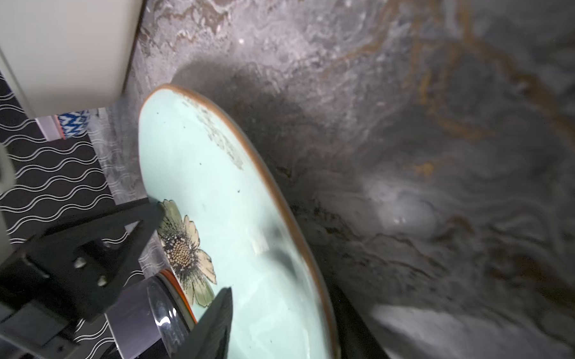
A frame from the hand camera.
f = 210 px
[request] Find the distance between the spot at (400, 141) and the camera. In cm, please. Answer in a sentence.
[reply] The spot at (400, 141) sits 6.1 cm from the camera.
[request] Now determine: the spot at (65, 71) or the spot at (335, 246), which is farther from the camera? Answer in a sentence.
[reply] Of the spot at (65, 71) and the spot at (335, 246), the one with the larger depth is the spot at (65, 71).
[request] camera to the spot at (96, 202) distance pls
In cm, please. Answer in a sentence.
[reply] The camera is separated from the spot at (96, 202) by 64.0 cm.
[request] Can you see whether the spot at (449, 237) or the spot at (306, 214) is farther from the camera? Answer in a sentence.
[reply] Looking at the spot at (449, 237) and the spot at (306, 214), the one further back is the spot at (306, 214).
